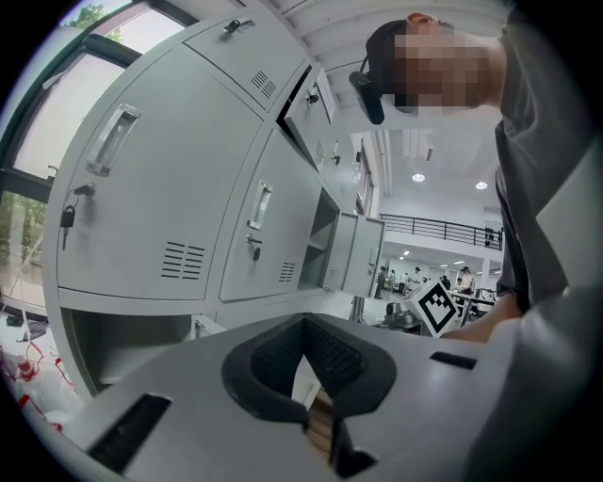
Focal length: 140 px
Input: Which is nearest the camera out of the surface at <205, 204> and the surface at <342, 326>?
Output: The surface at <342, 326>.
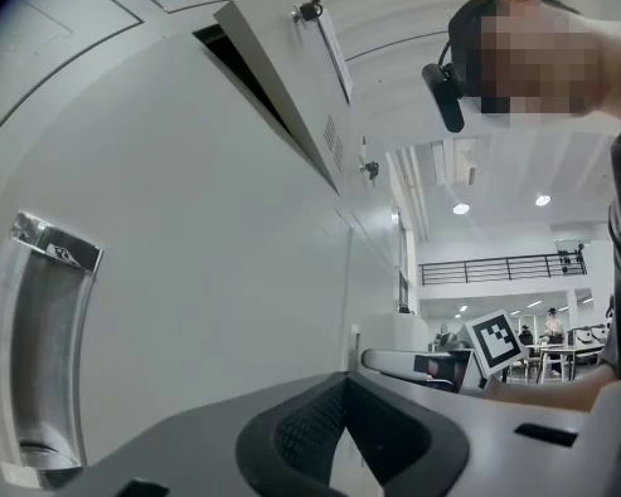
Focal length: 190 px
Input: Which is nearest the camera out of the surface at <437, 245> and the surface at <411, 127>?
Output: The surface at <411, 127>.
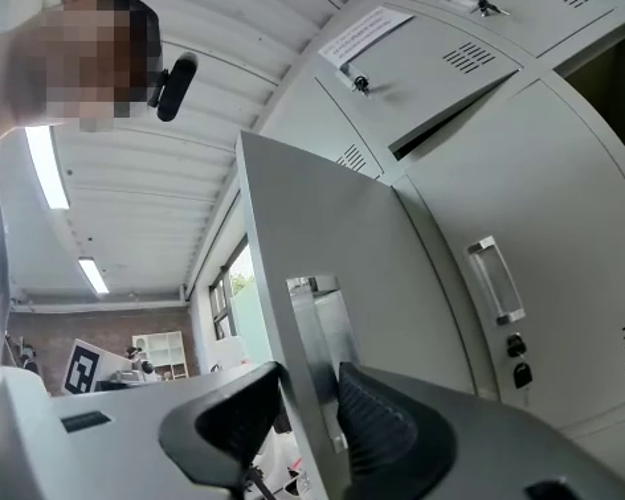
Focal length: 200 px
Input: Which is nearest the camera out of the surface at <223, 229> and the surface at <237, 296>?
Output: The surface at <223, 229>.
